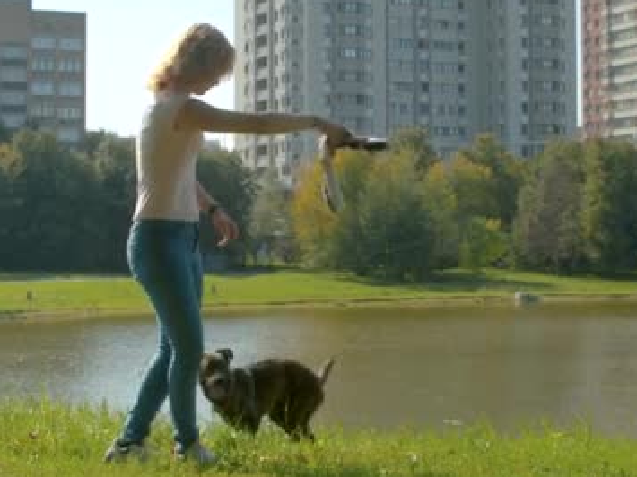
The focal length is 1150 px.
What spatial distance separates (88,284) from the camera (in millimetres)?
53873

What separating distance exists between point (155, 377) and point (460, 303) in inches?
1895

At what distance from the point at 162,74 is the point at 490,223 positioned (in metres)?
62.3

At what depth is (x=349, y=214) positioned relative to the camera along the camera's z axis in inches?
2381

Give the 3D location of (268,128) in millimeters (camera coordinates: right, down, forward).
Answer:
(-232, -511, 5360)

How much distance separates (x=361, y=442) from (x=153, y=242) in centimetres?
218

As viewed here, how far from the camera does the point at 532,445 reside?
6.97m

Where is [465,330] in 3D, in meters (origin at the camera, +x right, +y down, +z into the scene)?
(4.66, 2.93, 36.41)

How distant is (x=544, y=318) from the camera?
42.0 m

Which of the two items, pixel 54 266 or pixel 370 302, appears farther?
pixel 54 266

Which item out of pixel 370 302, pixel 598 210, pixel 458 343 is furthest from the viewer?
pixel 598 210

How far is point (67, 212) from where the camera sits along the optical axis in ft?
224

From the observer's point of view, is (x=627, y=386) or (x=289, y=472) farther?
(x=627, y=386)

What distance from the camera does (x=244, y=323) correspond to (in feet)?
136

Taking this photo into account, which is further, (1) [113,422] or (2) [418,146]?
(2) [418,146]

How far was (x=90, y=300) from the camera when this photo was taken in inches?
1946

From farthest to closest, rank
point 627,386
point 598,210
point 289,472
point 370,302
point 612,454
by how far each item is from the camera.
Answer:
point 598,210 > point 370,302 > point 627,386 > point 612,454 > point 289,472

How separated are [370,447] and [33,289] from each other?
46536mm

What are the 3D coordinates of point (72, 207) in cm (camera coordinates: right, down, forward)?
(-1439, -184, 6841)

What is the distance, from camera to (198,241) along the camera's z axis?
592 centimetres

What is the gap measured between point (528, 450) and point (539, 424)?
8.55 meters

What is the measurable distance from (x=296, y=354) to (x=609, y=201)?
41.8 m

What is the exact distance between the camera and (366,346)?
101 ft
